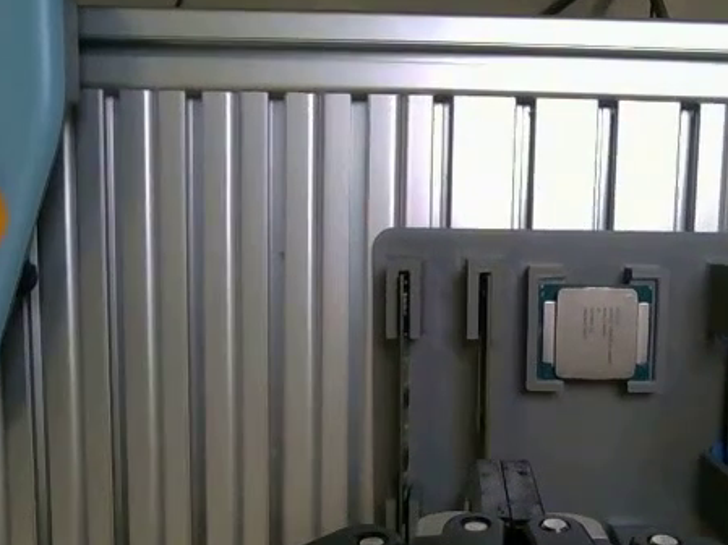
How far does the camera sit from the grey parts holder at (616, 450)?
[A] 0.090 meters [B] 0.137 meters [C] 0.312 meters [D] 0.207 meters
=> [C]
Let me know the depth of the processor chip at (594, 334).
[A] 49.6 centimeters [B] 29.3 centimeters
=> [B]
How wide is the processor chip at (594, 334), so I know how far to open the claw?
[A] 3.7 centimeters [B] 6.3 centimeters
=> [A]
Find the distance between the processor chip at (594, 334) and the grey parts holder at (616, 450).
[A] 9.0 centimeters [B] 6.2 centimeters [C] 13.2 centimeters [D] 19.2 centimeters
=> [B]
